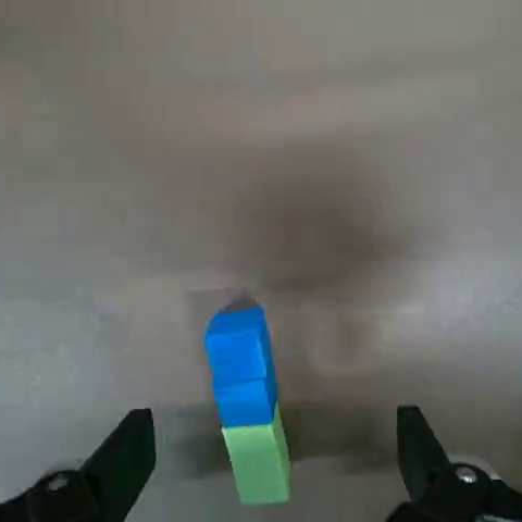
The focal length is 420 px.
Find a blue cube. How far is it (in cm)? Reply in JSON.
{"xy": [237, 337], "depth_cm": 13.9}
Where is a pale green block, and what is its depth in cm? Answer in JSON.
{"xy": [259, 451], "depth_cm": 15.0}
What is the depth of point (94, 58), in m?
0.137
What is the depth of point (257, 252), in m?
0.155
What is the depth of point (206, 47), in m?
0.134
